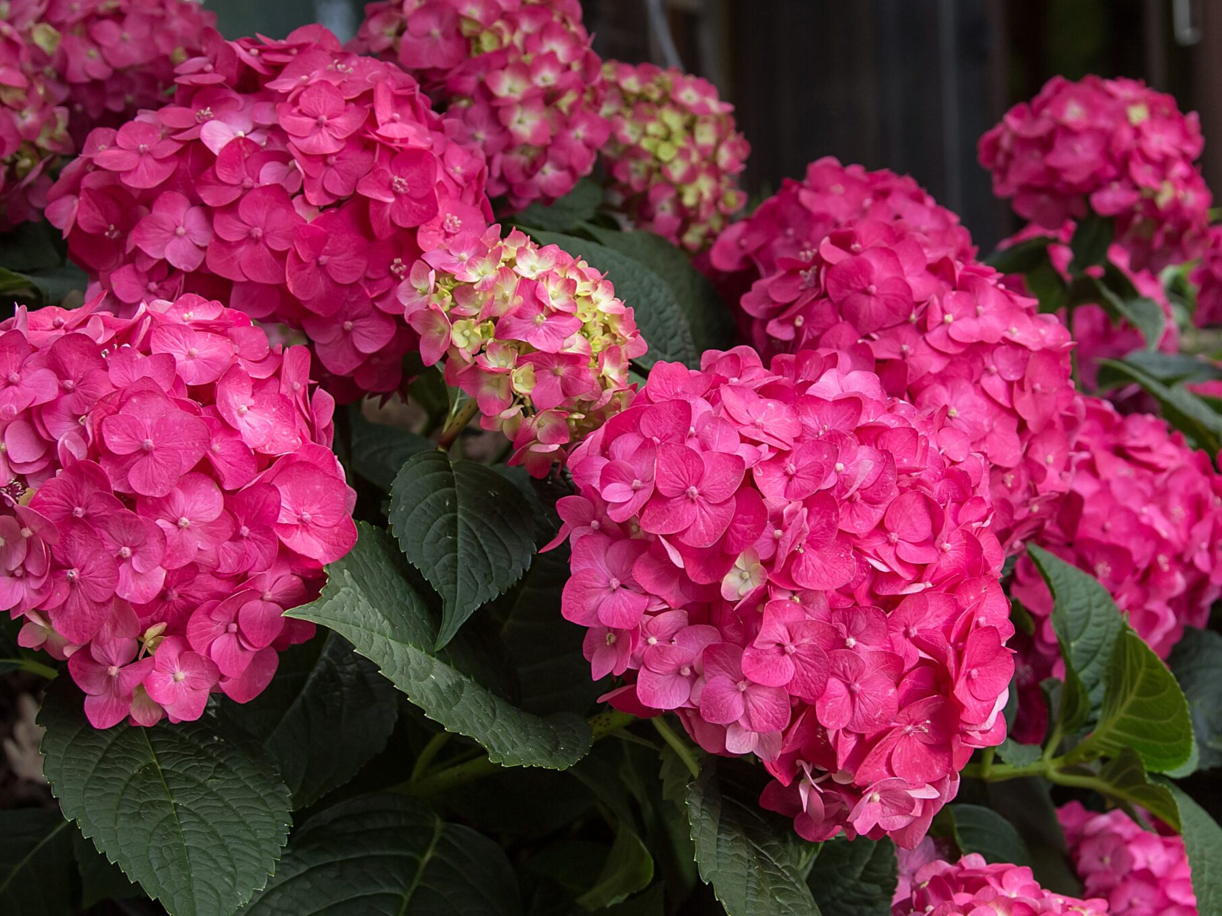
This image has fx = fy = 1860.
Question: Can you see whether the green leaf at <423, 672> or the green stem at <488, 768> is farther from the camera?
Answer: The green stem

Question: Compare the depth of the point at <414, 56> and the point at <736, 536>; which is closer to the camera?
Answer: The point at <736, 536>

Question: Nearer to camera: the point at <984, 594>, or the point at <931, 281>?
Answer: The point at <984, 594>

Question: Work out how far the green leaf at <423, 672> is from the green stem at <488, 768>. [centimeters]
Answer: About 12.8 centimeters

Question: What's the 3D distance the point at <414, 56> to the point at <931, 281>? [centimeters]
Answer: About 23.8 centimeters

